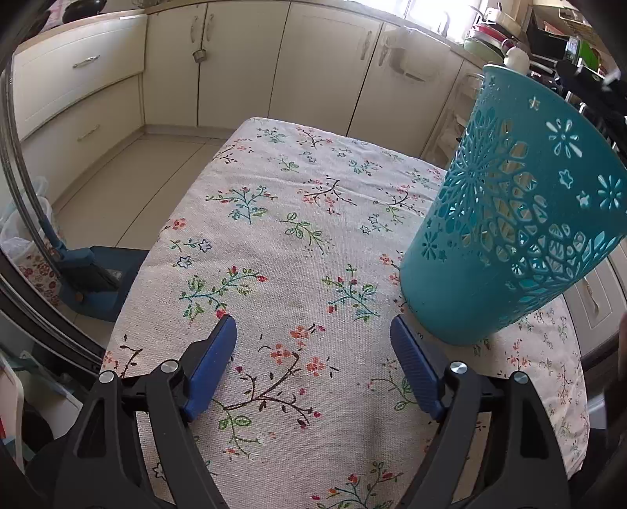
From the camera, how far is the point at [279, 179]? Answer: approx. 21.5 cm
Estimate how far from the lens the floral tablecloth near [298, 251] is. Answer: approx. 16.8 cm
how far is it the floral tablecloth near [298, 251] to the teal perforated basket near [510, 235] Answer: approx. 13.2 cm
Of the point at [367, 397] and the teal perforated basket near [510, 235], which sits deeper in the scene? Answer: the point at [367, 397]
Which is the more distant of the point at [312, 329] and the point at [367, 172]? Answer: the point at [367, 172]
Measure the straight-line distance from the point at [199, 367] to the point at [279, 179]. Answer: approx. 18.0 cm
